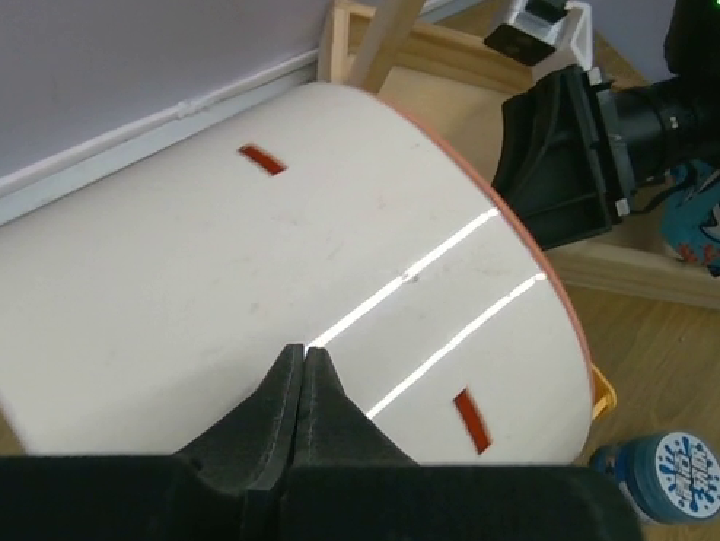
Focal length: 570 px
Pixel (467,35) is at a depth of fifty-eight centimetres.
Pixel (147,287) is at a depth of sixteen centimetres.
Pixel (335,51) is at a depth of fifty-one centimetres.
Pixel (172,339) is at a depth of fifteen centimetres.
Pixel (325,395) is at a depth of eleven centimetres.
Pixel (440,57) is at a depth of fifty-eight centimetres.
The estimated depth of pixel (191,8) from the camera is forty-three centimetres.
